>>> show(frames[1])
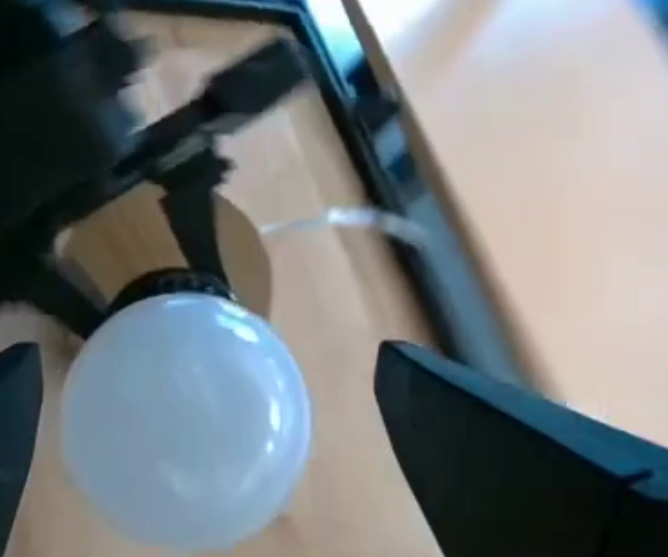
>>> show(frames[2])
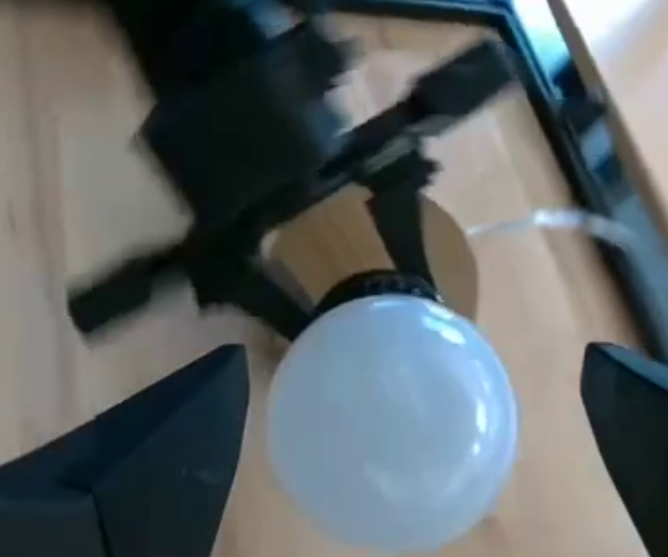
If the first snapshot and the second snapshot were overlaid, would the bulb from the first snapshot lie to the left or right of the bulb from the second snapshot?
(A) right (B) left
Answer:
B
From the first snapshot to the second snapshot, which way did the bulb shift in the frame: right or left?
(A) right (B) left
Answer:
A
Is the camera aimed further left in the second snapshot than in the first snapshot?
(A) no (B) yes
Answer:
B
